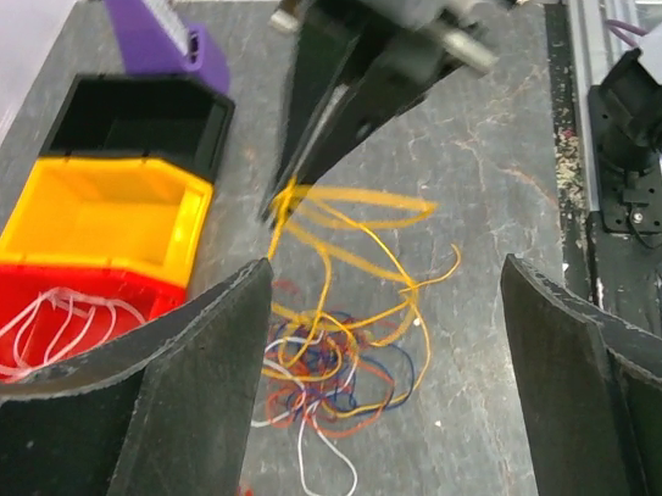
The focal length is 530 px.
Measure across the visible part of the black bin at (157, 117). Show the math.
Real span: about 18.4 cm
Edges: (62, 108), (226, 133)
Span in pixels = sqrt((226 - 62)^2 + (133 - 108)^2) = 166 px
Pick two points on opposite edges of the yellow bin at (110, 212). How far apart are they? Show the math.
Real span: about 18.7 cm
Edges: (17, 203), (202, 226)
Span in pixels = sqrt((202 - 17)^2 + (226 - 203)^2) = 186 px
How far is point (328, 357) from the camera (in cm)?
52.1
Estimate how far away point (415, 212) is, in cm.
59.5
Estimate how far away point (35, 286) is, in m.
0.519
